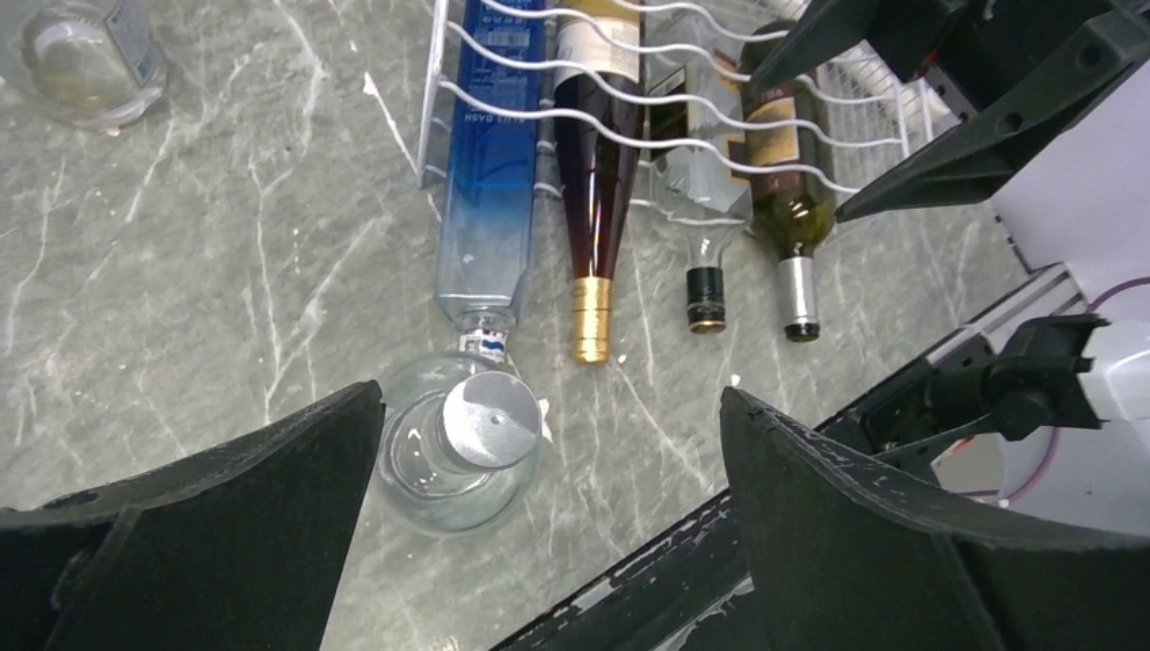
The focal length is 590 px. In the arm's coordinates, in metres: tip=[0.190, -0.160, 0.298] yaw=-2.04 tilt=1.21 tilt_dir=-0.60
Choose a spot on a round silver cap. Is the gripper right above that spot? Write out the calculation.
Round silver cap: pixel (492, 417)
Where the gripper would land: (506, 422)
Gap right in the picture ≈ -0.005 m
Gap up in the picture ≈ 0.002 m
Picture right, in the arm's axes = (cos(yaw), sin(yaw)) = (cos(-2.04), sin(-2.04)) = (-0.452, -0.892)
Picture up, in the arm's axes = (-sin(yaw), cos(yaw)) = (0.892, -0.452)
Move = gap right × picture right + gap up × picture up = -0.005 × (-0.452, -0.892) + 0.002 × (0.892, -0.452) = (0.004, 0.004) m
Target = tip + move = (0.190, -0.160) + (0.004, 0.004) = (0.194, -0.156) m
Length of the move = √(0.004² + 0.004²) = 0.006 m
Lined up (within 0.02 m)? 0.006 < 0.02, so yes
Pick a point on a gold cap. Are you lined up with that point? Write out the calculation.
Gold cap: pixel (593, 288)
Where the gripper would land: (506, 422)
Gap right in the picture ≈ 0.105 m
Gap up in the picture ≈ 0.132 m
Picture right, in the arm's axes = (cos(yaw), sin(yaw)) = (cos(-2.04), sin(-2.04)) = (-0.452, -0.892)
Picture up, in the arm's axes = (-sin(yaw), cos(yaw)) = (0.892, -0.452)
Move = gap right × picture right + gap up × picture up = 0.105 × (-0.452, -0.892) + 0.132 × (0.892, -0.452) = (0.070, -0.153) m
Target = tip + move = (0.190, -0.160) + (0.070, -0.153) = (0.260, -0.313) m
Length of the move = √(0.070² + (-0.153)²) = 0.168 m
Lined up (within 0.02 m)? 0.168 ≥ 0.02, so no
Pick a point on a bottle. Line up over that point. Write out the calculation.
Bottle: pixel (597, 162)
Where the gripper would land: (506, 422)
Gap right in the picture ≈ 0.101 m
Gap up in the picture ≈ 0.228 m
Picture right, in the arm's axes = (cos(yaw), sin(yaw)) = (cos(-2.04), sin(-2.04)) = (-0.452, -0.892)
Picture up, in the arm's axes = (-sin(yaw), cos(yaw)) = (0.892, -0.452)
Move = gap right × picture right + gap up × picture up = 0.101 × (-0.452, -0.892) + 0.228 × (0.892, -0.452) = (0.158, -0.193) m
Target = tip + move = (0.190, -0.160) + (0.158, -0.193) = (0.348, -0.353) m
Length of the move = √(0.158² + (-0.193)²) = 0.249 m
Lined up before moving (within 0.02 m)? 0.249 ≥ 0.02, so no
